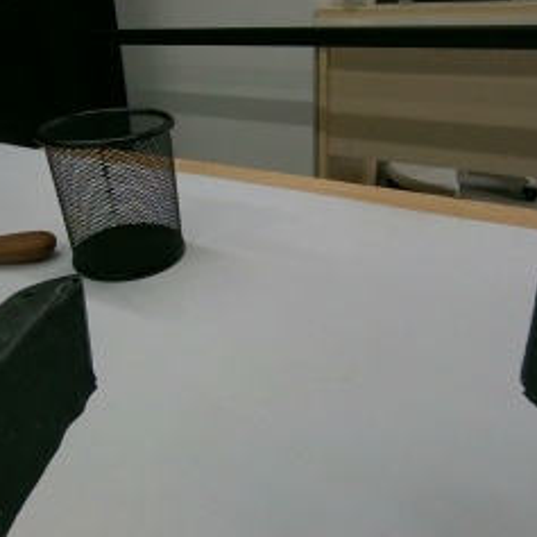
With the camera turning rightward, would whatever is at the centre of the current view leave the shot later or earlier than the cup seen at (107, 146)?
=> later
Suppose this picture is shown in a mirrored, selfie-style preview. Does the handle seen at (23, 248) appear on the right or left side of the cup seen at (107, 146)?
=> right
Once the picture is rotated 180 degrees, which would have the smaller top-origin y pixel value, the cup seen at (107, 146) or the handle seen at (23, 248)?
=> the handle
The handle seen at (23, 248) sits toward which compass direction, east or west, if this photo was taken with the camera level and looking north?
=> west
